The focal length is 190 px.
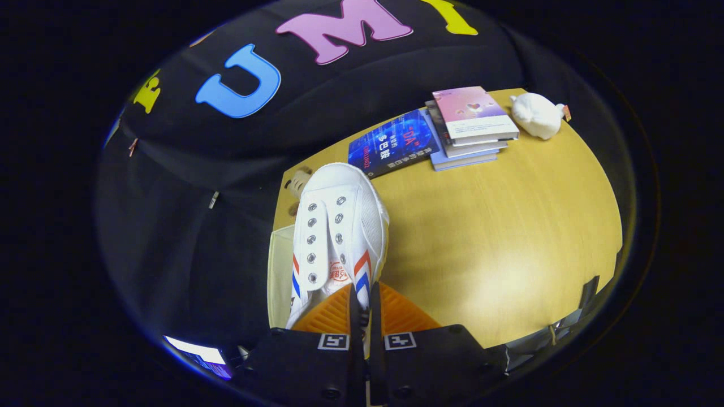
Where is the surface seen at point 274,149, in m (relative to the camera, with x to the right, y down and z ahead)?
(-0.429, -0.327, 0.743)

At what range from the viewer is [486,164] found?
364 millimetres

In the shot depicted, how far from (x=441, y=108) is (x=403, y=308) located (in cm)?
49.5

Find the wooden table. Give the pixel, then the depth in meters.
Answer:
(509, 238), 0.285 meters

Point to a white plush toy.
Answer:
(538, 116)

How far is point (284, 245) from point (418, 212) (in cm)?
32.8

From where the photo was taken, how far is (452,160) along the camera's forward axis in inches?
15.04

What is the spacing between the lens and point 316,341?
0.061 metres

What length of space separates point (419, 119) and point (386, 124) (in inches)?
4.68

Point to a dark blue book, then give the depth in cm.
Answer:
(390, 144), 46.6 cm

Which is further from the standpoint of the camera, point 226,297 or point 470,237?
point 226,297

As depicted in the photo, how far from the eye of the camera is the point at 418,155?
16.73 inches

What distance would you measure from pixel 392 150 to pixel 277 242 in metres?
0.384

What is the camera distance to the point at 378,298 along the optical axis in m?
0.114

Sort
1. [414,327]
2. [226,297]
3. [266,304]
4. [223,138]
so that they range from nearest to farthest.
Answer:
[414,327], [223,138], [226,297], [266,304]

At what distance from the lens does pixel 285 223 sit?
0.694 m

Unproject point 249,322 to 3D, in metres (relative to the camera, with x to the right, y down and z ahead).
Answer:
(-0.681, 0.743, 0.718)

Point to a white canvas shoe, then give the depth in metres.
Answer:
[338, 226], 0.154 metres

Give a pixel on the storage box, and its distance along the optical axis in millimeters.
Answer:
(278, 277), 359 millimeters

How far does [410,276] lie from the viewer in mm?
368

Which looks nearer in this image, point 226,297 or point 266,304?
point 226,297

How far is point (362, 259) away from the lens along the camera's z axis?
5.42 inches
